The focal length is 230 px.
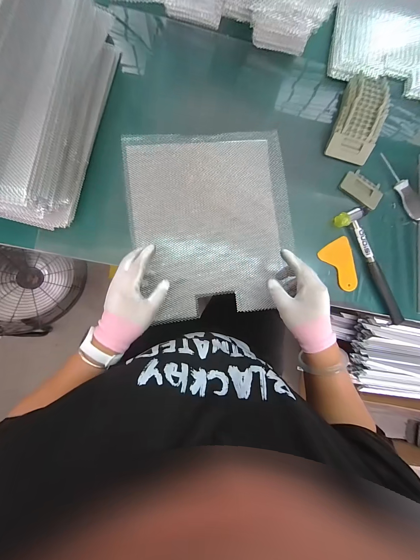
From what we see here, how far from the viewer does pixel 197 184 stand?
432mm

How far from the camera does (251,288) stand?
1.422 ft

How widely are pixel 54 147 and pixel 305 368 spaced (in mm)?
511

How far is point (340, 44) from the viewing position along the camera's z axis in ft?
1.545

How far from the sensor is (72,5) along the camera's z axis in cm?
32.6

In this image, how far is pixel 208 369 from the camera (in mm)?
312

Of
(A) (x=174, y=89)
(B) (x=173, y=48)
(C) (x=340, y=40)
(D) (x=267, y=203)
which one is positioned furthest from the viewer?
(A) (x=174, y=89)

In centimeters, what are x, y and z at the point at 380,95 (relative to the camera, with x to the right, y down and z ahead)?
(33.4, -36.2, 45.5)

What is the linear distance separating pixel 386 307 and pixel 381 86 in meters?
0.440

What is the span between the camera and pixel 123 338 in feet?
1.122

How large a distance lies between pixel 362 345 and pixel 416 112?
1167 mm

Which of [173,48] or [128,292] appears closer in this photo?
[128,292]

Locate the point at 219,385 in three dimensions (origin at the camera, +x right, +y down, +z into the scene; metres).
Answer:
(0.013, 0.135, 0.299)

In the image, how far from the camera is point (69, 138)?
0.363 m

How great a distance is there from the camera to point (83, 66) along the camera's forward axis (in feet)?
1.189

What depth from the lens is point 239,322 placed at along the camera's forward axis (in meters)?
0.608

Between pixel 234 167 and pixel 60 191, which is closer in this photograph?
pixel 60 191

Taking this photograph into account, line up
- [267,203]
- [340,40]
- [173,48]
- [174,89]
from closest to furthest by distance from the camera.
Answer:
1. [267,203]
2. [340,40]
3. [173,48]
4. [174,89]

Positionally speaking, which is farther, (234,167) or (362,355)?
(362,355)

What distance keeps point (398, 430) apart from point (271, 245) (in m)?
0.999

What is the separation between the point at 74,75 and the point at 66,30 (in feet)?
0.160

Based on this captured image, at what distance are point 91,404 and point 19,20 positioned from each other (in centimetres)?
44.3

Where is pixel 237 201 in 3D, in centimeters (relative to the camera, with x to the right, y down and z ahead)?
(5.2, -14.8, 43.6)
